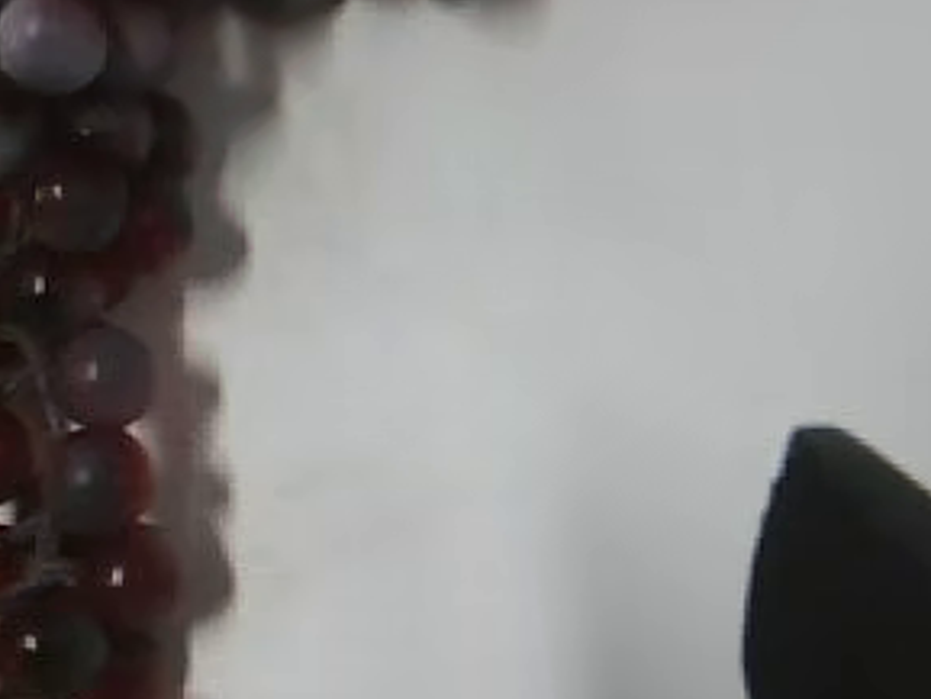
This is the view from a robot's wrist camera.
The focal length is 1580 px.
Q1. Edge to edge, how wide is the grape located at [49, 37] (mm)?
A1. Around 18 mm

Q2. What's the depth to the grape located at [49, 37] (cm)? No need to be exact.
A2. Around 24 cm

